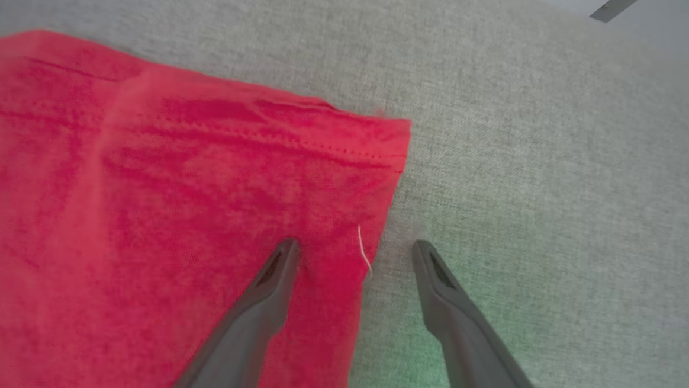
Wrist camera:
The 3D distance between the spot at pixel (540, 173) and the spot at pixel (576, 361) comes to 8.3 cm.
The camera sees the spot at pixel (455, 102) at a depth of 13.3 cm.
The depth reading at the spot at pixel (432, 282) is 8.8 cm.
